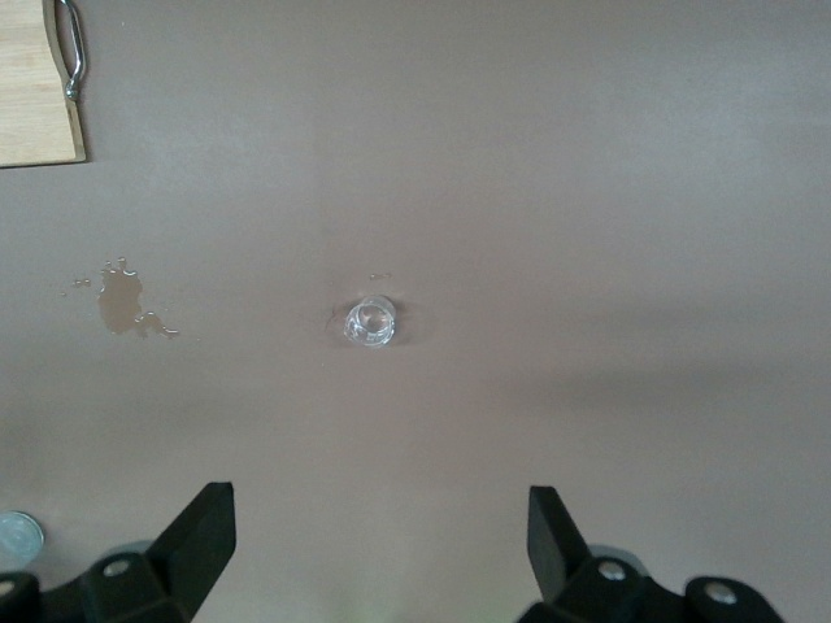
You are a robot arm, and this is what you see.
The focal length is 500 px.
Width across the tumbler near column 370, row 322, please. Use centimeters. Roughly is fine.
Best guess: 6 cm.
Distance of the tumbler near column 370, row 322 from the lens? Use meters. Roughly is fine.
The camera is 0.57 m from the tumbler near column 370, row 322.
